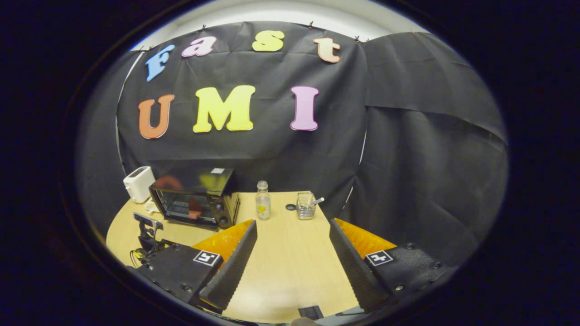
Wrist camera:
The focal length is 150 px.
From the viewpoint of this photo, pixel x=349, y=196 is 38 inches away.
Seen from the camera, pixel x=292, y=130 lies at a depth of 31 inches.
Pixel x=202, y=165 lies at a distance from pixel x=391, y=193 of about 43 inches.
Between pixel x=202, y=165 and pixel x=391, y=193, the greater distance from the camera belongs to pixel x=202, y=165.
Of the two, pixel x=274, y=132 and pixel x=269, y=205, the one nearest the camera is pixel x=269, y=205.
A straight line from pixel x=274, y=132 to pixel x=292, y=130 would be 4 inches long.
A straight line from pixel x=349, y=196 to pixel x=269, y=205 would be 26 inches long.
